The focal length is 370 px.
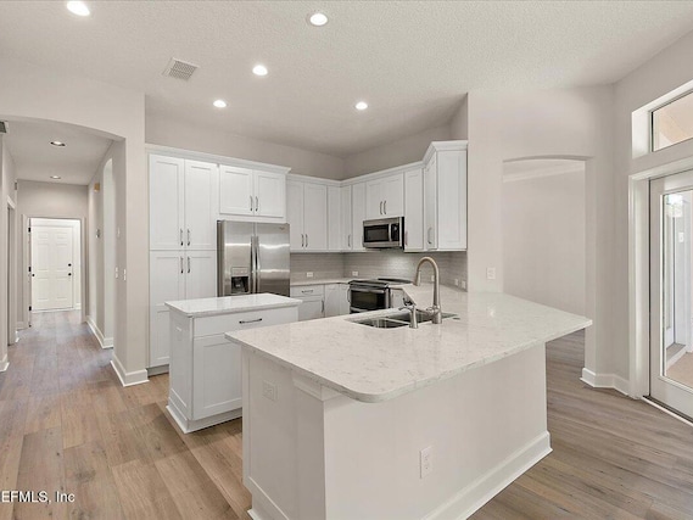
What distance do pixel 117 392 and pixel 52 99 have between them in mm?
2743

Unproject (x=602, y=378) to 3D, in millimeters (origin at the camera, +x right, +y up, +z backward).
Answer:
(2509, -1163, -3737)

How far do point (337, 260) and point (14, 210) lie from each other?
503 centimetres

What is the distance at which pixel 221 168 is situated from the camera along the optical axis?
440 centimetres

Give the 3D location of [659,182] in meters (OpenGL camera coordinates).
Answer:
(2.73, 0.68, -3.34)

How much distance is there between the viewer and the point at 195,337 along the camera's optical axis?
2.63 metres

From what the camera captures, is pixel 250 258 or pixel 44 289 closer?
pixel 250 258

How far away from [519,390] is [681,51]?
2894mm

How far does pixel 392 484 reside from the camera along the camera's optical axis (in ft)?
5.10

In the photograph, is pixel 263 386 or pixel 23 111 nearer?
pixel 263 386

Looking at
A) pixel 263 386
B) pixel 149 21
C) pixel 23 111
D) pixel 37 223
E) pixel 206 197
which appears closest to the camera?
pixel 263 386

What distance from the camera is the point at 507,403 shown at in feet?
7.17

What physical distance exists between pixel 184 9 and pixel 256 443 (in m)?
2.74

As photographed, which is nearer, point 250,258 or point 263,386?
point 263,386

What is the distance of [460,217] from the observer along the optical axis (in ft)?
12.8

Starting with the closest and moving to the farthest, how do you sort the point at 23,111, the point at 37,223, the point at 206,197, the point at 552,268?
the point at 23,111 < the point at 206,197 < the point at 552,268 < the point at 37,223

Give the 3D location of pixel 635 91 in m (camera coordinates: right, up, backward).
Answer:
(2.58, 1.50, -3.41)

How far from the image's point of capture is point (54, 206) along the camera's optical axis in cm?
710

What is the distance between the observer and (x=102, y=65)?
121 inches

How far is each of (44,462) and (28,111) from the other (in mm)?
2804

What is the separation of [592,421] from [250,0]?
395 centimetres

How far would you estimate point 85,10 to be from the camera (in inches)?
94.2

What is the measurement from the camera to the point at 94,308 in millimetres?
6175
